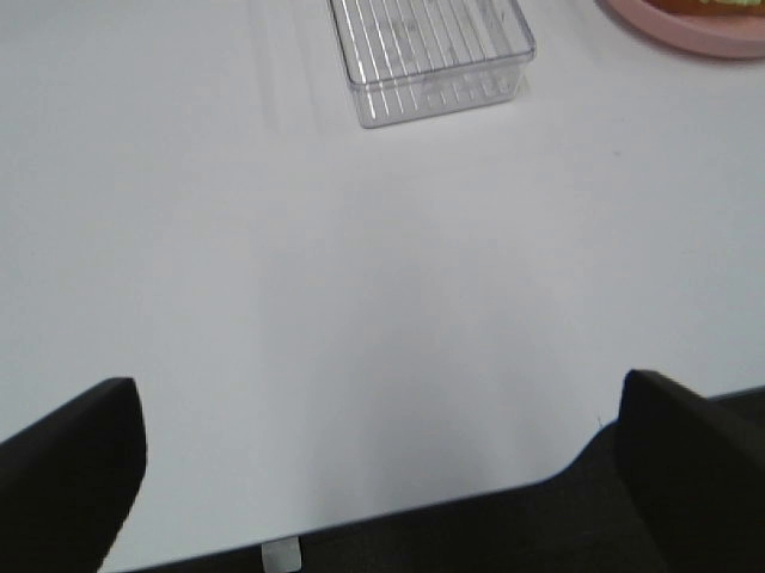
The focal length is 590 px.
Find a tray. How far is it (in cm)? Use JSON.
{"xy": [423, 59], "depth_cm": 47.1}
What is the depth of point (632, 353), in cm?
35.5
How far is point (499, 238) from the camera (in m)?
0.395
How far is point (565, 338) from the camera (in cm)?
36.1
